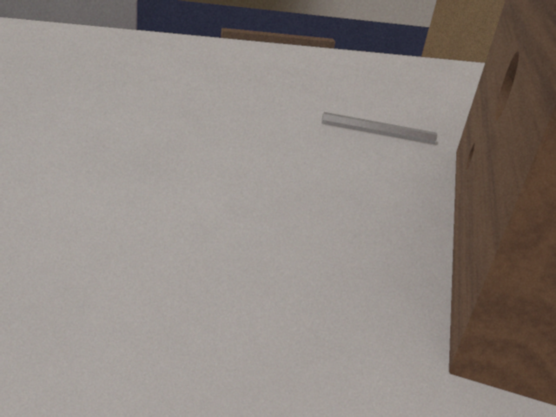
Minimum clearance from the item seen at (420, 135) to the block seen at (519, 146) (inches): 0.5
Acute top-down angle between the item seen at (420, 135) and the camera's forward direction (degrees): 86
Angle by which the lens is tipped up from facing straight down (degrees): 60
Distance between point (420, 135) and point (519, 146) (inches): 6.6
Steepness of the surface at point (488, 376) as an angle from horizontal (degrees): 90
